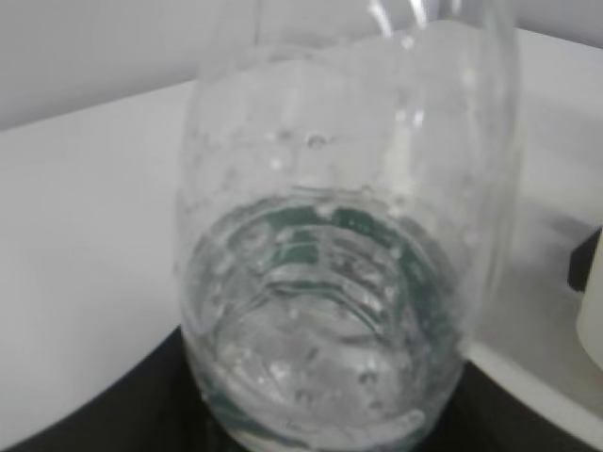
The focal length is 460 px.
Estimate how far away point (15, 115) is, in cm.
34.3
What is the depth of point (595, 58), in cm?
59.4
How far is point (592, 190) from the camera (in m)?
0.31
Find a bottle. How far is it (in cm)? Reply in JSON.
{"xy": [350, 155], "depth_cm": 32.8}
